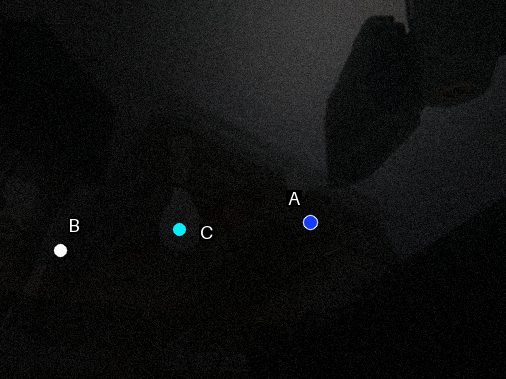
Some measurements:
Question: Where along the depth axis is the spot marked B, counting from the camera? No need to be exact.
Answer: The depth is 14in.

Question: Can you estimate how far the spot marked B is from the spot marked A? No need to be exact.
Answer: It's about 10in.

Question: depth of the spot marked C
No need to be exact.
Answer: That's 14in.

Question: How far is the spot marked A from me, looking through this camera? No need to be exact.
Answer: Somewhere near 14in.

